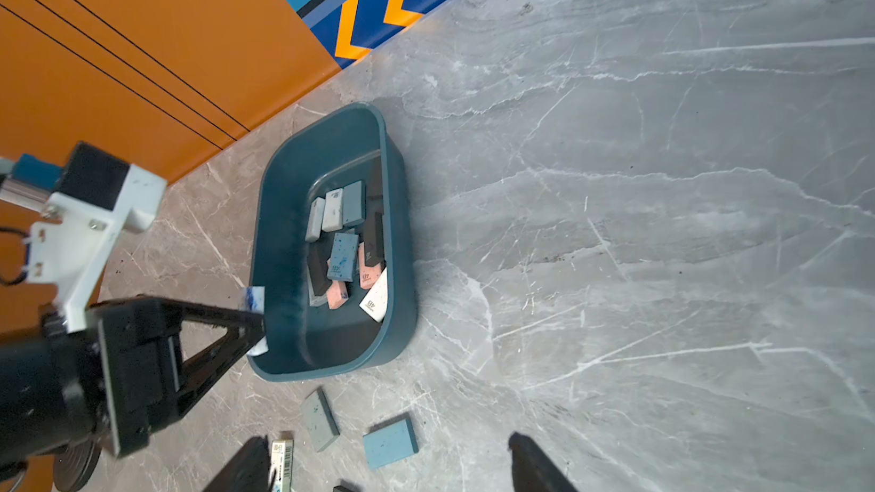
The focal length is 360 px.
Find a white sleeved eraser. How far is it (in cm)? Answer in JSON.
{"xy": [316, 214], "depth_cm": 40.8}
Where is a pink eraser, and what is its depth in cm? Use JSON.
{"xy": [370, 271], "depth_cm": 35.1}
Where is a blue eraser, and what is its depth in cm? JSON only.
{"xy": [391, 444], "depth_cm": 29.1}
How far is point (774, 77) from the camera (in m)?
0.24
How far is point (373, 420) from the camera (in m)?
0.32
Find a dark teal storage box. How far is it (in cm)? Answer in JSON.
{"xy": [323, 343], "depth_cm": 36.5}
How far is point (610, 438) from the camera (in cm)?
22.8
